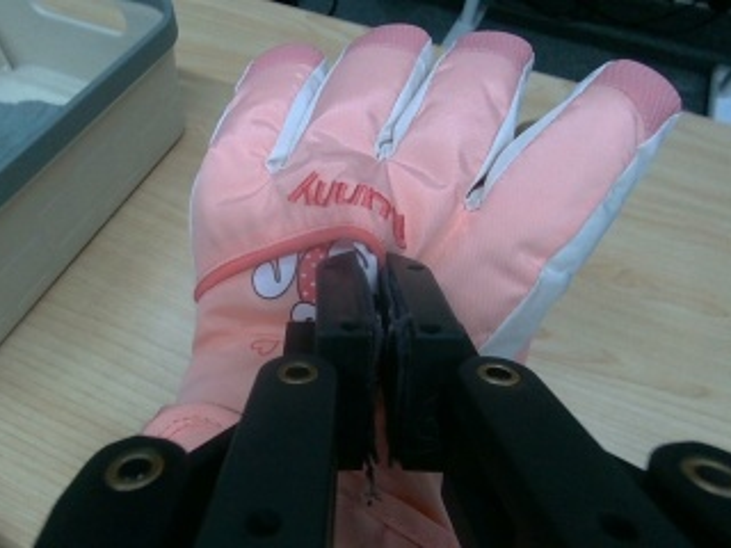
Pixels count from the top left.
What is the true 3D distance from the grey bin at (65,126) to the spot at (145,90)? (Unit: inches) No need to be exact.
That's roughly 3 in.
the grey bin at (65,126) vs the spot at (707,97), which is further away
Looks like the spot at (707,97).
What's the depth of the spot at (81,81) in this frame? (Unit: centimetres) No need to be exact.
36 cm.
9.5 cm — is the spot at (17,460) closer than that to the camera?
No
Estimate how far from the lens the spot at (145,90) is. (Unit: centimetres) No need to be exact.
I'd say 28 cm.
